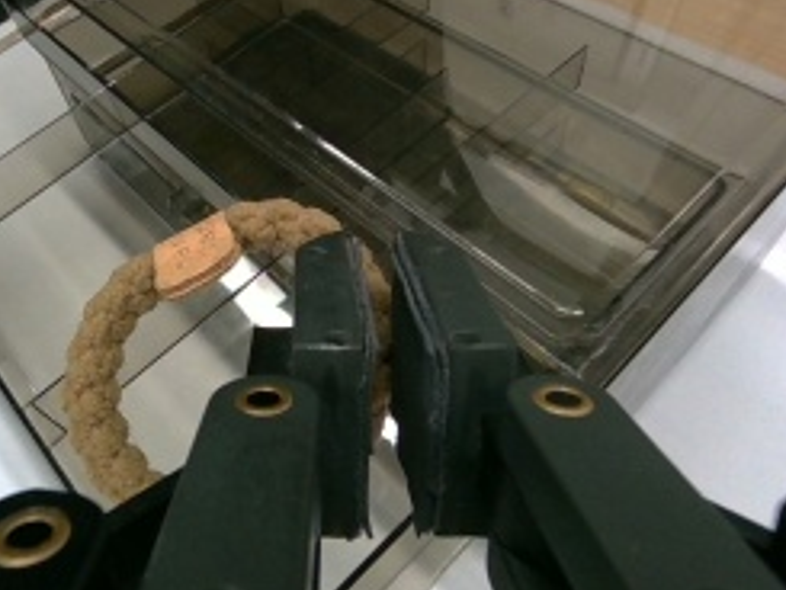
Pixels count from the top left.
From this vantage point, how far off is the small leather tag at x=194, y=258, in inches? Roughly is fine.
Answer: Its depth is about 4 in.
